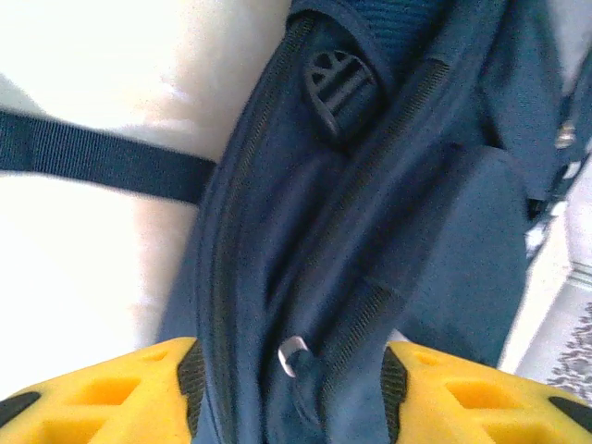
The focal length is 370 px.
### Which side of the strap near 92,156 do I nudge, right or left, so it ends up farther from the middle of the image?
right

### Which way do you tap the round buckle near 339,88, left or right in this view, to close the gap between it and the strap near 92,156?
left

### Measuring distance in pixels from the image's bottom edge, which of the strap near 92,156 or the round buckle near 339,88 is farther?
the round buckle

